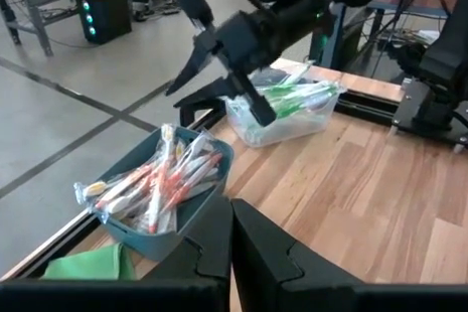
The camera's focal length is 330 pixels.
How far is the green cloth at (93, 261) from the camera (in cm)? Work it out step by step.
True size ≈ 10.9 cm
Opposite edges: (51, 261), (131, 261)
Apparent size = 131 − 51 = 80 px
Distance = focal length × true size ÷ apparent size = 330 × 10.9 ÷ 80 = 45.0 cm
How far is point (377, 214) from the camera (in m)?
0.499
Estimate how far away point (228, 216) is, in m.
0.089
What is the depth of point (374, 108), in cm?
69.7
